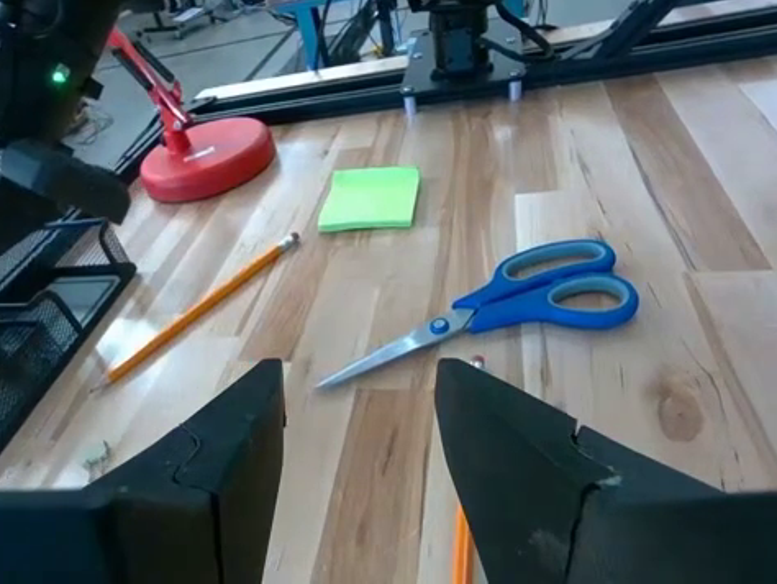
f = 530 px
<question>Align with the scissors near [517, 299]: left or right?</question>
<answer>right</answer>
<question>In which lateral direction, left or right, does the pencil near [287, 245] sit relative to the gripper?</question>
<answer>left</answer>
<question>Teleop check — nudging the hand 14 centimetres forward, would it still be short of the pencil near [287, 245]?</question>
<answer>yes</answer>
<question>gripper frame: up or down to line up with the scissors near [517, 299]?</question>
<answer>down</answer>
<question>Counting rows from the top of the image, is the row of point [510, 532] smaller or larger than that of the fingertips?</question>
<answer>larger</answer>
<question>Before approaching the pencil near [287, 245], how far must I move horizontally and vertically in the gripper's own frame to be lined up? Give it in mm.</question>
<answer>left: 38 millimetres and down: 53 millimetres</answer>
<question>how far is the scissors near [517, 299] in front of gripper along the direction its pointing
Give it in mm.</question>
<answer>189 millimetres</answer>
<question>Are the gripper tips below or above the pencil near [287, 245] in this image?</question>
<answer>below</answer>
